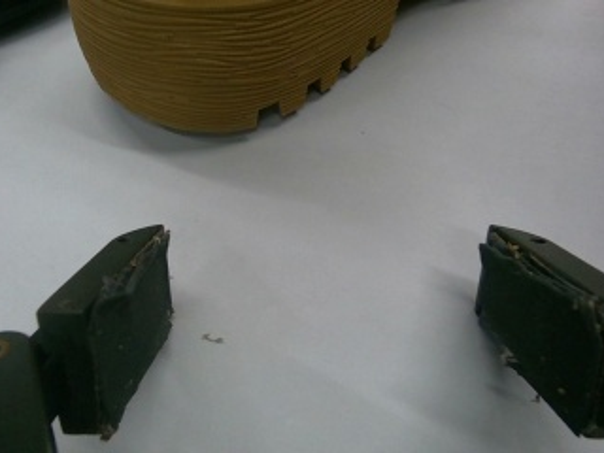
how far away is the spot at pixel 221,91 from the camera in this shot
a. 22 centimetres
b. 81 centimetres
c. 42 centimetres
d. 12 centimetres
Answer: d. 12 centimetres
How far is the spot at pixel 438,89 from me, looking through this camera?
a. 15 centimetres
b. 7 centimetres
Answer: a. 15 centimetres
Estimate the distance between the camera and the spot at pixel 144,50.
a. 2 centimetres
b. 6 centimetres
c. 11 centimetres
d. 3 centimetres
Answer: c. 11 centimetres
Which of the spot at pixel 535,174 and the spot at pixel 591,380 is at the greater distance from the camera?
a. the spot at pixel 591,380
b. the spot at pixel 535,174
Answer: b. the spot at pixel 535,174
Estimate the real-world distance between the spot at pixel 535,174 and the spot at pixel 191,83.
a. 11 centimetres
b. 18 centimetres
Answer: a. 11 centimetres
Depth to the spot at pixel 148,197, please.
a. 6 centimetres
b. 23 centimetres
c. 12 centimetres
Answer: c. 12 centimetres
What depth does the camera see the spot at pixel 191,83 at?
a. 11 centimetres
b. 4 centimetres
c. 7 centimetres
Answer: a. 11 centimetres
